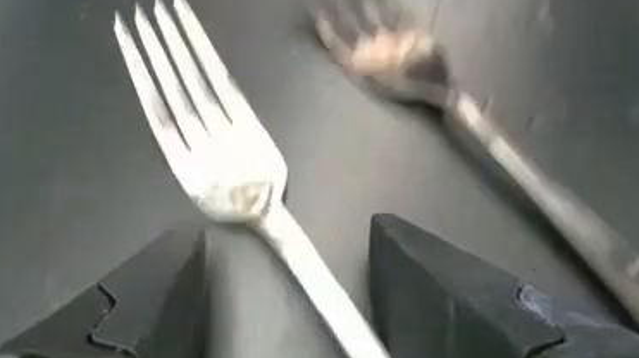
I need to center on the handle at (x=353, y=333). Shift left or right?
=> right
